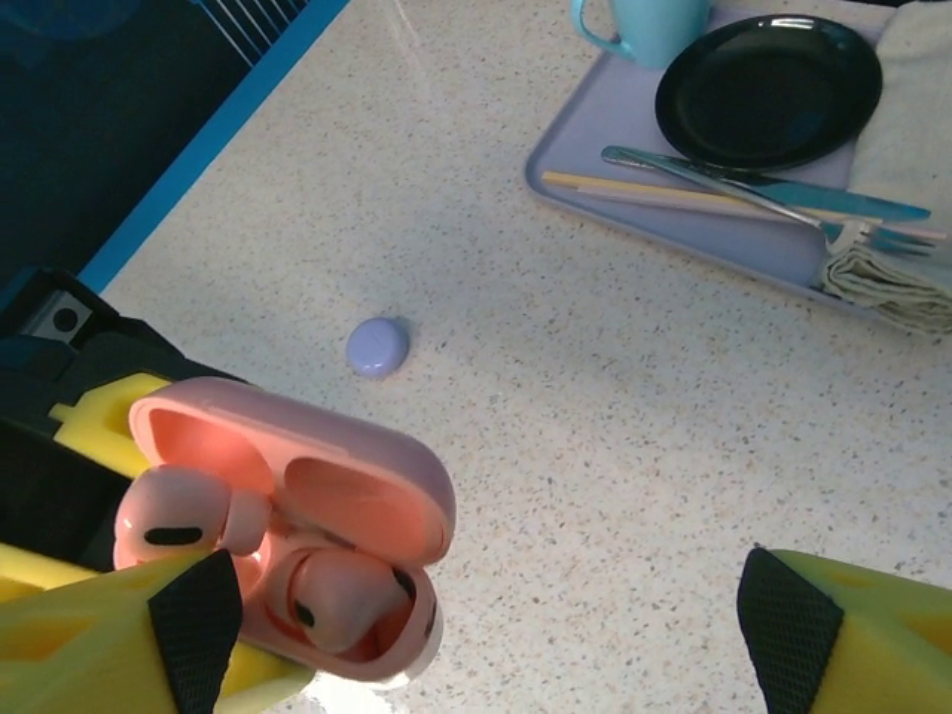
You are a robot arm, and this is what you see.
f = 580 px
The in-plane displacement between the gripper axis and the pink charging case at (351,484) amounts to 2 centimetres left and 1 centimetre up.
Before approaching the pink earbud at (176,509), the arm must first move 5 centimetres left and 1 centimetre up.
The lateral correction needed for the salmon-pink earbud at (332,594) is to the left.
